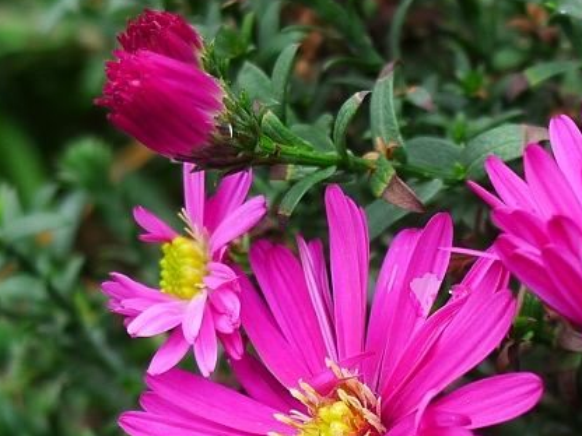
Query: The pink flower near 323,417: less than 300 millimeters from camera? Reply YES or NO.
Result: YES.
Query: From the camera, how far is the green leaf near 385,111? In millimetres, please. No need to be exact.
Result: 167
Query: How far away from the viewer does the flower bud near 162,87 sit? In millimetres, please. No need to be exact.
Result: 152
Query: I'd like the distance from the camera to the yellow disc florets near 330,435. In millimetres, please. No need to be exact.
Result: 164
Query: How far away does the spot at pixel 463,23 sit from the point where this was shot? In millimetres, please. No need to be exact.
Result: 200
Query: Could you estimate how far the spot at pixel 227,338 is from the camera? In millimetres, please. No need to be exact.
Result: 161
